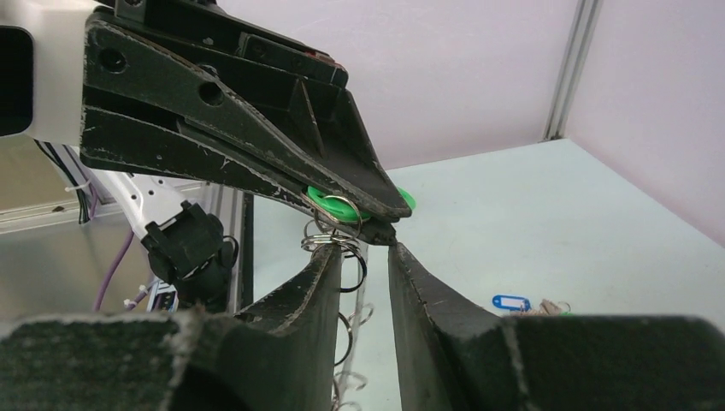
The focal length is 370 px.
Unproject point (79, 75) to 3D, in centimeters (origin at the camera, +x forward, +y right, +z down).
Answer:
(13.8, -10.8, -5.0)

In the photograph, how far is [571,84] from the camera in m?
0.80

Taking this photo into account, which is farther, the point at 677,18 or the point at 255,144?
the point at 677,18

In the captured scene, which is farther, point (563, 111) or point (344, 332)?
point (563, 111)

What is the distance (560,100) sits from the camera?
82.6 cm

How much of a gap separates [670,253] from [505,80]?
1.468 feet

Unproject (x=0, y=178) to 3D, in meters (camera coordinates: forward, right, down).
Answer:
(0.696, -0.697, -0.054)

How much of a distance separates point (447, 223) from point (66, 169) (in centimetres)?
69.8

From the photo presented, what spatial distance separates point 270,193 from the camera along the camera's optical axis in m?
0.14

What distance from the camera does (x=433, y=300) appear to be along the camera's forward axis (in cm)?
8.5

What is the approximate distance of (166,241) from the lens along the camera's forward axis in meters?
0.43

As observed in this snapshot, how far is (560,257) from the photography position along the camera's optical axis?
0.56 meters

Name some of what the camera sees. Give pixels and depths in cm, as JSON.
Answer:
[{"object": "green key", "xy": [338, 204], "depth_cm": 12.6}]

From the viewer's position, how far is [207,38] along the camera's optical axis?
0.493 ft

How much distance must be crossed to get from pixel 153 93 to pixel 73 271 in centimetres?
63.9

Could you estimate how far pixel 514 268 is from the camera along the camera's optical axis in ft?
1.80

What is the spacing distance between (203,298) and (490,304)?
393mm

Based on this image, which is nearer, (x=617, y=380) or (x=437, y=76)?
(x=617, y=380)
